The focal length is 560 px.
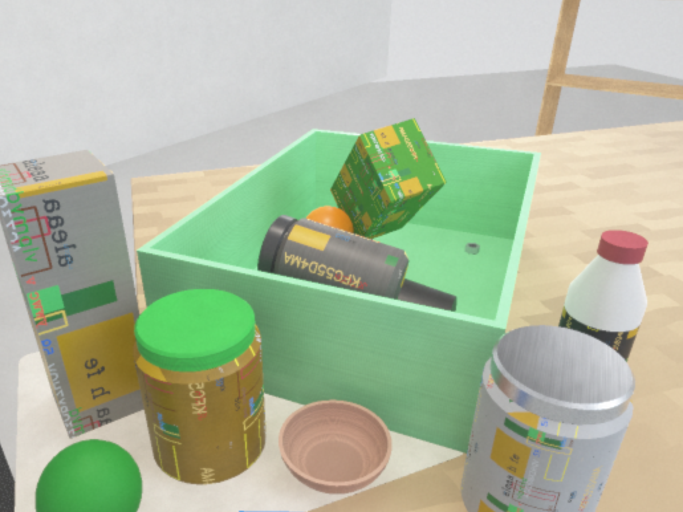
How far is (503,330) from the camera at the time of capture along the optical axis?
1.257 feet

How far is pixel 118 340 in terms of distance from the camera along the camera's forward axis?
42.4cm

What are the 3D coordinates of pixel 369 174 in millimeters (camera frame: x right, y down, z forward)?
(27, -83, 582)

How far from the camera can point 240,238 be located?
631mm

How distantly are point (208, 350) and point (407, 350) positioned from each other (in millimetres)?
149

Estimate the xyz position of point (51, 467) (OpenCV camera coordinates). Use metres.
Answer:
(-0.182, 0.132, 0.333)

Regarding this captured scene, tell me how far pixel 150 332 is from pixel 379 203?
0.293 meters

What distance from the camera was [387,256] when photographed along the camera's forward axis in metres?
0.445

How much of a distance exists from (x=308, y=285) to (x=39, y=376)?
281 millimetres

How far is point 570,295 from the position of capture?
448 mm

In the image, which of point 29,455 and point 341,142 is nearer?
point 29,455

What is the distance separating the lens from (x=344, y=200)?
0.664 meters

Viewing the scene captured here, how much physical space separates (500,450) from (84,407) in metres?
0.312

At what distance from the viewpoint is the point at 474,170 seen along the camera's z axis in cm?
74.5

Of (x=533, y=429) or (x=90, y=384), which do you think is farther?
(x=90, y=384)

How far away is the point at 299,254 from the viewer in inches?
17.61
